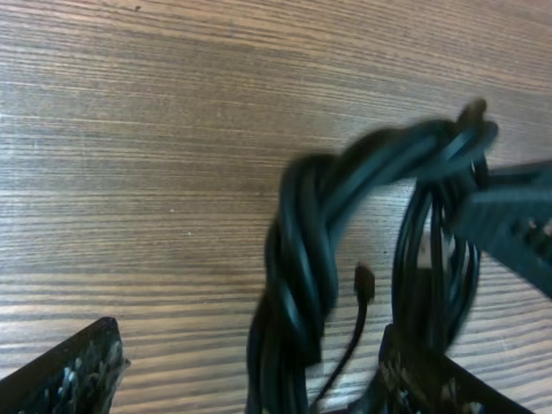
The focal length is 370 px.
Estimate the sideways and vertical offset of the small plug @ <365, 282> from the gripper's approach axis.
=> Right: 6.9 cm and down: 7.3 cm.
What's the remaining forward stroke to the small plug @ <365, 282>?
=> 12.0 cm.
